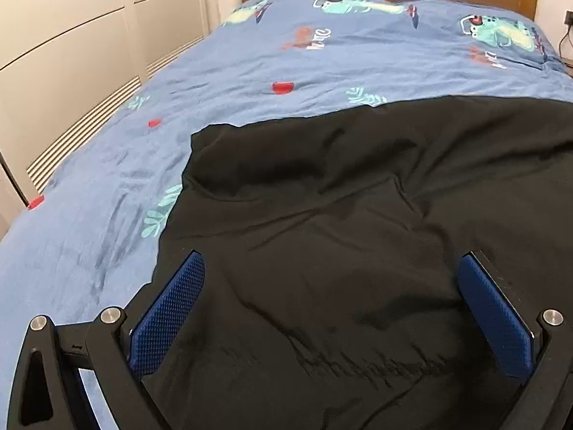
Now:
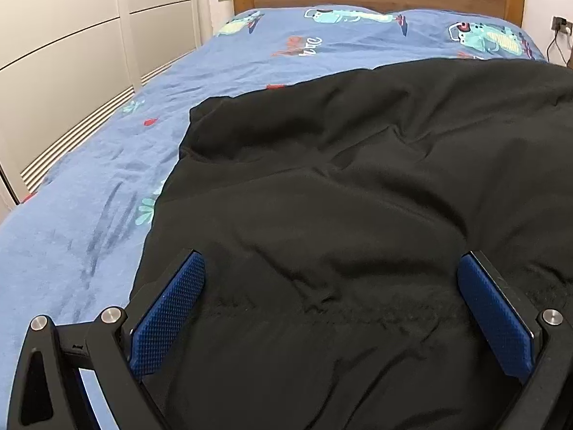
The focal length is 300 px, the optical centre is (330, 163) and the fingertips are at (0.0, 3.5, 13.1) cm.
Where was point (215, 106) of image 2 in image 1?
[217, 136]
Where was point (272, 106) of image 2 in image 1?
[274, 143]
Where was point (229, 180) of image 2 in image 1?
[231, 222]
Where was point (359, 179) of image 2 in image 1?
[357, 232]
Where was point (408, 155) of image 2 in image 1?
[407, 214]
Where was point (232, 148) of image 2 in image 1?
[234, 184]
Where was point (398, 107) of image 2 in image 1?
[401, 156]
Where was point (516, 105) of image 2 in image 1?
[522, 155]
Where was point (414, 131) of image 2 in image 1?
[416, 183]
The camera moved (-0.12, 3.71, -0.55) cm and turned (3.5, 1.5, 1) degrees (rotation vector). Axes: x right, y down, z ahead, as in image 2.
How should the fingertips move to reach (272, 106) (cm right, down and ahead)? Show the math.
Same point in image 1: (274, 143)
Lens distortion: small
Corrected for the turn = (274, 143) rotated by (-3.5, -1.5, -1) degrees = (266, 162)
Parallax in y = 162 - 106 = 56 px
Pixels from centre = 162 - 163 = -1 px
Depth = (focal length × move down - pixels from centre × move ahead) / parallax = (300 × 3.71 - (-1) × (-0.55)) / 56 = (1113 - 0.55) / 56 = 1112.45 / 56 = 19.9 cm
Right of the camera ≈ -4.0 cm
Down from the camera ≈ -3.9 cm
Offset = (right, down, depth) - fingertips = (-4.0, -3.9, 19.9) - (0.0, 3.5, 13.1) = (-4.0, -7.4, 6.8) cm
Between the fingers? no
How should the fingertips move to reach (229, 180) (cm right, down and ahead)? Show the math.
Same point in image 1: (231, 222)
Lens distortion: small
Corrected for the turn = (231, 222) rotated by (-3.5, -1.5, -1) degrees = (222, 244)
Parallax in y = 244 - 180 = 64 px
Pixels from centre = 244 - 163 = 81 px
Depth = (focal length × move down - pixels from centre × move ahead) / parallax = (300 × 3.71 - 81 × (-0.55)) / 64 = (1113 - (-44.55)) / 64 = 1157.55 / 64 = 18.1 cm
Right of the camera ≈ -6.3 cm
Down from the camera ≈ 1.1 cm
Offset = (right, down, depth) - fingertips = (-6.3, 1.1, 18.1) - (0.0, 3.5, 13.1) = (-6.3, -2.4, 5.0) cm
Between the fingers? no
